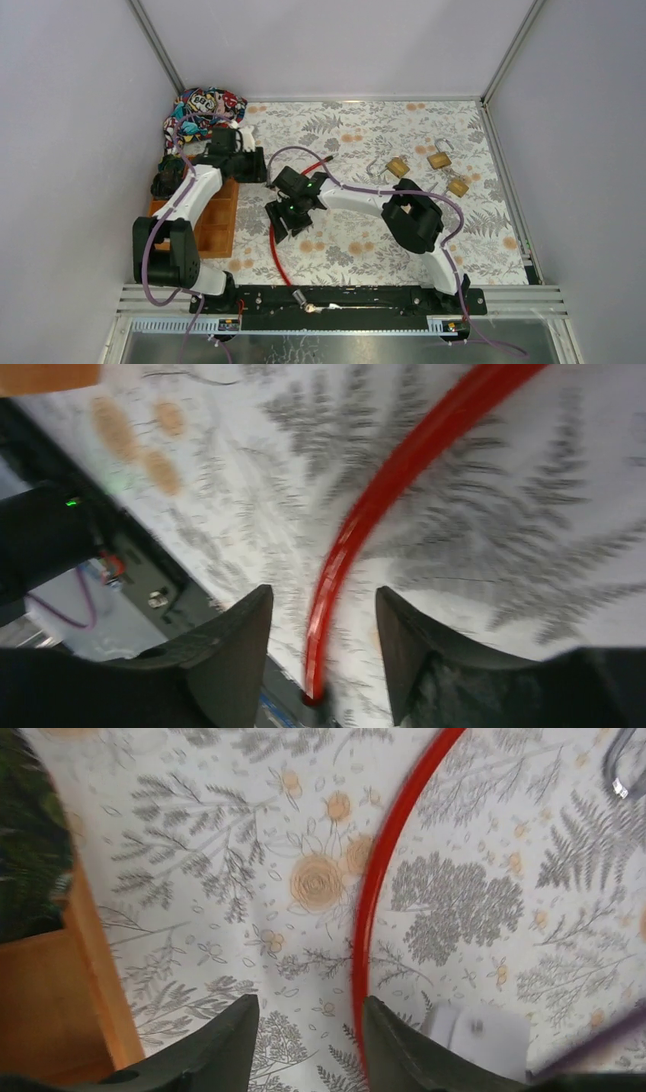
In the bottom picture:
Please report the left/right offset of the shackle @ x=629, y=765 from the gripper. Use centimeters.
Best guess: 29.2 centimeters right.
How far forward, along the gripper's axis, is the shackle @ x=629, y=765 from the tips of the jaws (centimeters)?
27.9 centimeters from the fingertips.
